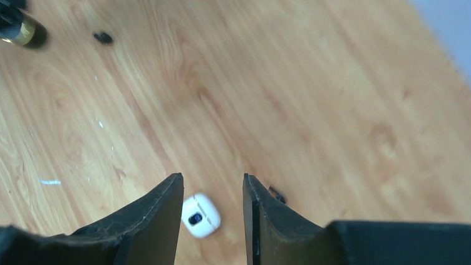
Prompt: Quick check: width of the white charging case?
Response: 1.7 inches

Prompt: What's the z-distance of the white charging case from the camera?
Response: 13.6 inches

